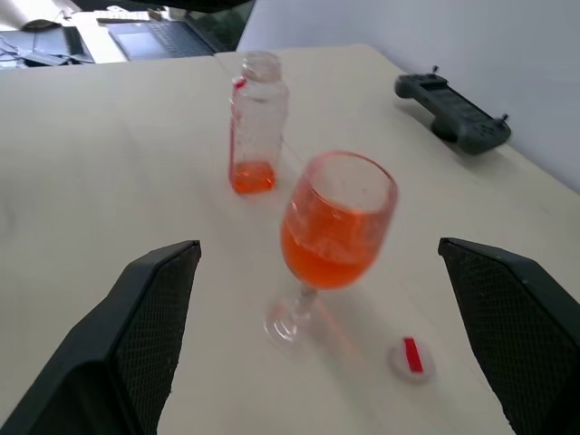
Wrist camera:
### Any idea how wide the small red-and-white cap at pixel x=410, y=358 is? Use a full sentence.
Side to side, the width of the small red-and-white cap at pixel x=410, y=358 is about 1.5 inches.

